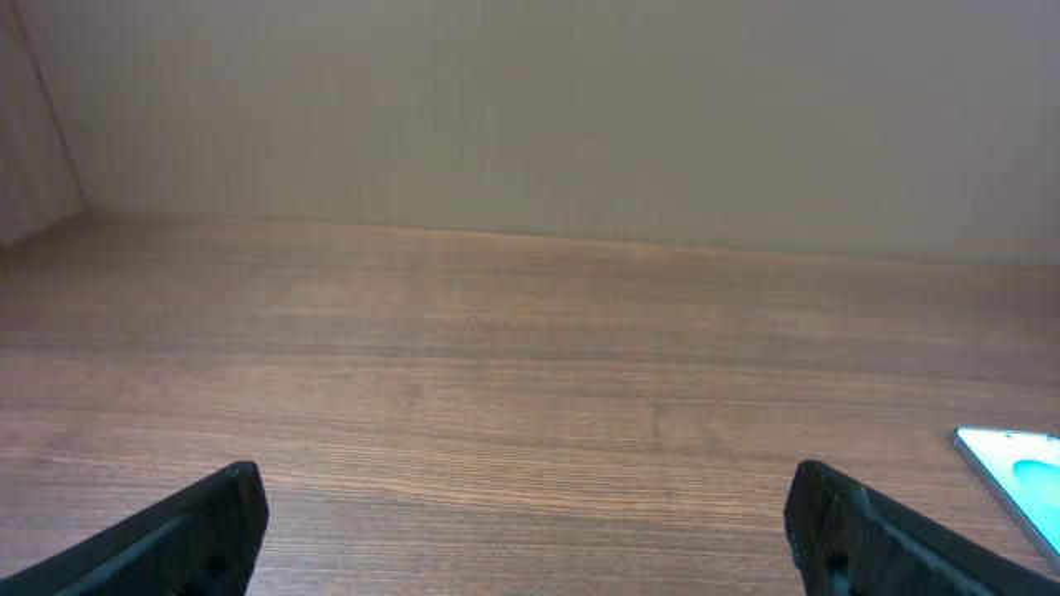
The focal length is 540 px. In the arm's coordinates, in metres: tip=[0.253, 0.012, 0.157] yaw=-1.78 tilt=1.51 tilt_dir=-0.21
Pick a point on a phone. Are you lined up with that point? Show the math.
Phone: pixel (1014, 457)
Spot straight below the gripper: below the picture
Error right in the picture: about 0.320 m
Error up in the picture: about 0.180 m
Picture right, in the arm's axes = (cos(yaw), sin(yaw)) = (cos(-1.78), sin(-1.78)) = (-0.208, -0.978)
Picture up, in the arm's axes = (-sin(yaw), cos(yaw)) = (0.978, -0.208)
Move = error right * picture right + error up * picture up = 0.320 * (-0.208, -0.978) + 0.180 * (0.978, -0.208) = (0.109, -0.350) m
New position = tip + move = (0.253, 0.012) + (0.109, -0.350) = (0.362, -0.338) m
Distance to move = sqrt(0.109^2 + (-0.350)^2) = 0.367 m
Lined up (within 0.02 m)? 0.367 >= 0.02, so no
